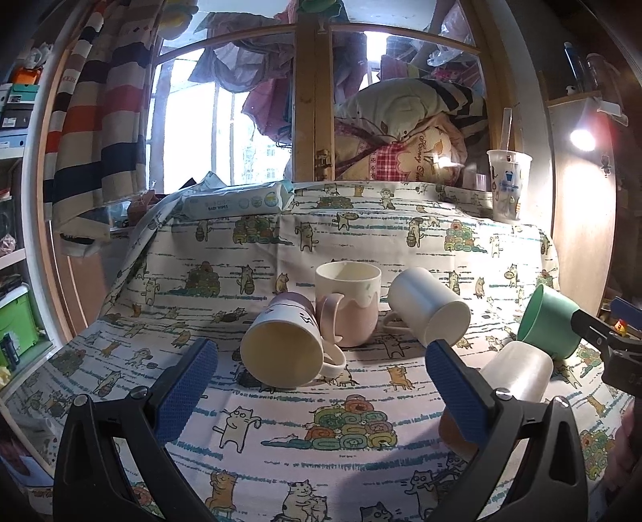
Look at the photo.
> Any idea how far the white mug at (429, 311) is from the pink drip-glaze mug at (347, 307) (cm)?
9.6 centimeters
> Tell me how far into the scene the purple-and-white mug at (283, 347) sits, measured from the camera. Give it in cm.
21.8 centimeters
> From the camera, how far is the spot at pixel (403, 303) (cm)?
31.5 centimeters
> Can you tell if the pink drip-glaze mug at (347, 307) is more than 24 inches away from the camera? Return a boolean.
False
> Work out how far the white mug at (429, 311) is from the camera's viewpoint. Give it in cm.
26.2 centimeters
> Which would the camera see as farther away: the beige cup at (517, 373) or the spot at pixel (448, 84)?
The spot at pixel (448, 84)
